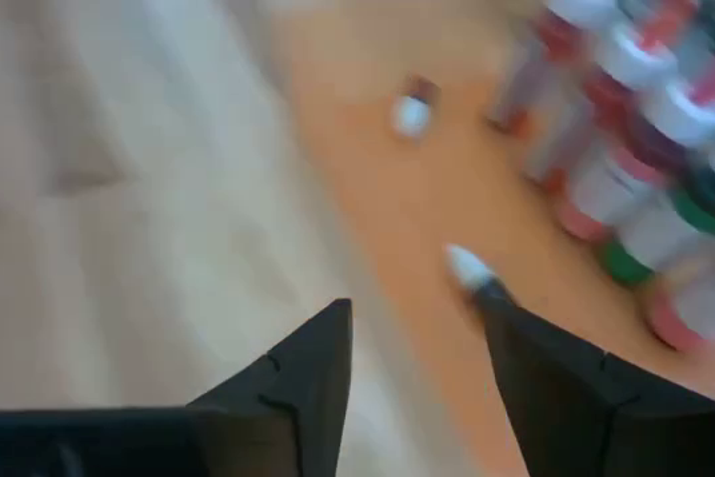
### From the tips of the fingers, how far is it to the tray at [404, 198]? Report lengths in millimeters.
151

